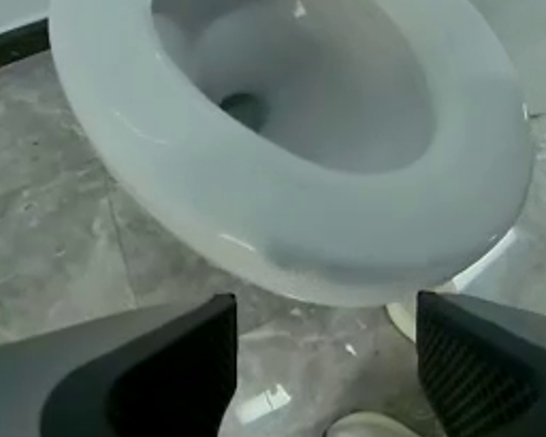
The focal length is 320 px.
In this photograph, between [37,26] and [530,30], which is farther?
[37,26]

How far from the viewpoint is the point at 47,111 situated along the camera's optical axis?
2.074 feet

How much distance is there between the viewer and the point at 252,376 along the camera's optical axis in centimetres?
50.5

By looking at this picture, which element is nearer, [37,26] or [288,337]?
[288,337]

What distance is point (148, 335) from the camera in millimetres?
78

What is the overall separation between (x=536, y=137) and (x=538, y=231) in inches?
11.23

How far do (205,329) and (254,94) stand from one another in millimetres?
466

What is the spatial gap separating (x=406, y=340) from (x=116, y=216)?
0.54 meters

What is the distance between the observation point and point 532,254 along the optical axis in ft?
1.91

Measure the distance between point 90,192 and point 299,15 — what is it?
0.48m

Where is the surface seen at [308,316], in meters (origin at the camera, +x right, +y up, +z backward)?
(0.054, -0.161, -0.534)

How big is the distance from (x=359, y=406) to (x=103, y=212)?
21.01 inches

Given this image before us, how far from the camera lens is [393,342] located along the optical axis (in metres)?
0.53

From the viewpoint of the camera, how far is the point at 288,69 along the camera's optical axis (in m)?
0.44

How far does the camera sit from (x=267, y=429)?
1.590 ft

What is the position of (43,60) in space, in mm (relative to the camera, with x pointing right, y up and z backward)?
(-594, 356, -682)

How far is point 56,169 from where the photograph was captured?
1.934 ft

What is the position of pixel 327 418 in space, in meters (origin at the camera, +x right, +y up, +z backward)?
(0.074, -0.319, -0.489)

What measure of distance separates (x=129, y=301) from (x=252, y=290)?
200 millimetres

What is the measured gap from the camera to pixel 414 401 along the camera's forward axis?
1.626ft
